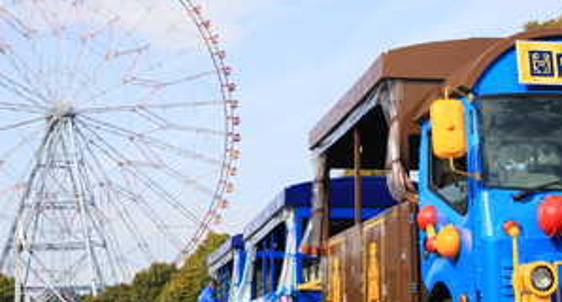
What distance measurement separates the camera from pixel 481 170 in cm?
737

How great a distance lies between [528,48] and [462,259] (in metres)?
1.77

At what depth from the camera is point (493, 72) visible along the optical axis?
7.70 meters

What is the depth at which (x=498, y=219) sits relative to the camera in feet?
23.5

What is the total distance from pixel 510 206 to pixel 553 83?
1150 mm

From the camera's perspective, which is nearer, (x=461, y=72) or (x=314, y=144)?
(x=461, y=72)

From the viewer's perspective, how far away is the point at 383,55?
365 inches

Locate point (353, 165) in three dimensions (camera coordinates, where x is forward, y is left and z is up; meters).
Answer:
(12.16, -0.91, -0.18)

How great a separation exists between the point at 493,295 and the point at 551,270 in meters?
0.53

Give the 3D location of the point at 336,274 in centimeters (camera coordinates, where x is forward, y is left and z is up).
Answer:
(1155, -66, -146)

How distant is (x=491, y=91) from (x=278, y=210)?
8.44 meters

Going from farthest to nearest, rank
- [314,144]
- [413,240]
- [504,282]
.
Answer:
[314,144] → [413,240] → [504,282]

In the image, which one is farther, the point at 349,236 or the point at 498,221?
the point at 349,236

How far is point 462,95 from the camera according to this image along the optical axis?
304 inches

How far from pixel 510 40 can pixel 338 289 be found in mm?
4567

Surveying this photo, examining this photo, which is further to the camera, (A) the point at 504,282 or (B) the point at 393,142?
(B) the point at 393,142

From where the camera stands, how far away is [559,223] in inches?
271

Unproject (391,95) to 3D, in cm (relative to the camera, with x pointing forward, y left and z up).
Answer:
(921, -106, 53)

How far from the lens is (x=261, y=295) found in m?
18.1

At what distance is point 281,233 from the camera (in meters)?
16.8

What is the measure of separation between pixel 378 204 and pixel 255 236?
5.82m

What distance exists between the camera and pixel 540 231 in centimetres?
704

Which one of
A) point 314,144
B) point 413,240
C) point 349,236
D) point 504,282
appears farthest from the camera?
point 314,144
